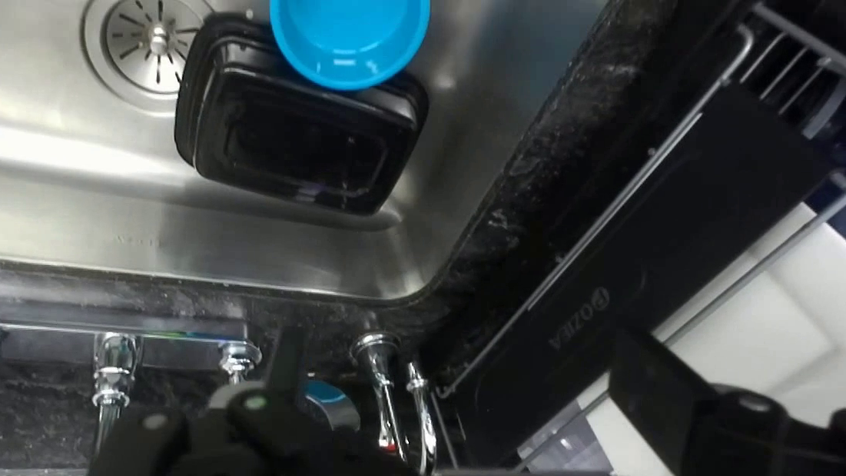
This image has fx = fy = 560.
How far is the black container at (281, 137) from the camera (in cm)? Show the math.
True span ≈ 20.4 cm
Edges: (181, 81), (405, 162)
Apparent span = sqrt((405 - 181)^2 + (162 - 81)^2) = 238 px
Distance = focal length * true span / apparent span = 560 * 20.4 / 238 = 48.0 cm
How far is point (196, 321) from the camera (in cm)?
50.6
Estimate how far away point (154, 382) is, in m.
0.522
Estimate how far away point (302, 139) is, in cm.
48.5
